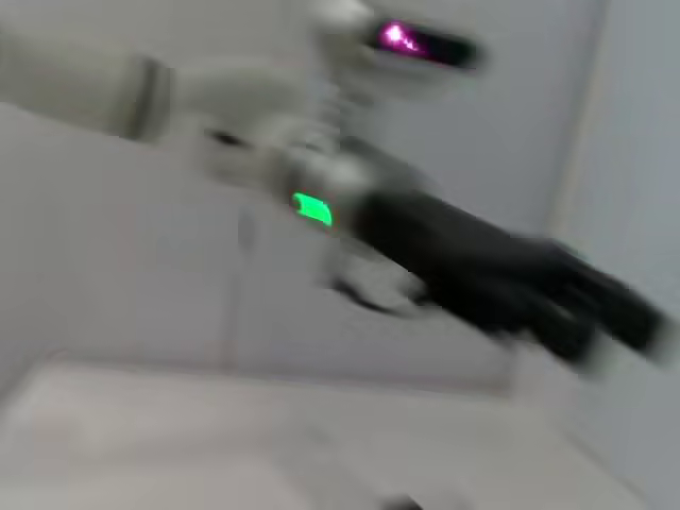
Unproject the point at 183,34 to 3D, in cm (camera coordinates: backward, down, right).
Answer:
(-69.2, -23.7, -17.5)

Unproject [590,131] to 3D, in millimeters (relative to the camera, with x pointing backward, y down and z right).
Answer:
(-854, -165, 320)

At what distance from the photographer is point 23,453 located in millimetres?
552

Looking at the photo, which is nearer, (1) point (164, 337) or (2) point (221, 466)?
(2) point (221, 466)

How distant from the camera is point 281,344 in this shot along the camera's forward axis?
0.848 metres

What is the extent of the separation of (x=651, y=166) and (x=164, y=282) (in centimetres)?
59.1

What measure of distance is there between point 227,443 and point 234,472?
5.8 cm

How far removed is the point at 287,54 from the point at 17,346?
1.470ft

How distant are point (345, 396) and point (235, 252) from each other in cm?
23.2

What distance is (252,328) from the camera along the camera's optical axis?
82.9 cm

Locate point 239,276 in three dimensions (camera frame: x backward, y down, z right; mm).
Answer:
(-806, 25, -135)

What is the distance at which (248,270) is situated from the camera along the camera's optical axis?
809mm

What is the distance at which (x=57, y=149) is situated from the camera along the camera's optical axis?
27.59 inches

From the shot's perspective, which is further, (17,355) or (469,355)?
(469,355)

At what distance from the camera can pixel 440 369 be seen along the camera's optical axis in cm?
93.6

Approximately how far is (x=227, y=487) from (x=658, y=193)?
1.851 ft

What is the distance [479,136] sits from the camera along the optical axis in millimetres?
834

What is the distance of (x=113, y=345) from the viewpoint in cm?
76.9

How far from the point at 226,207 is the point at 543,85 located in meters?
0.442

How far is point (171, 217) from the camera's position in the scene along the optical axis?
760mm

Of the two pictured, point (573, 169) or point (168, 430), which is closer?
point (168, 430)
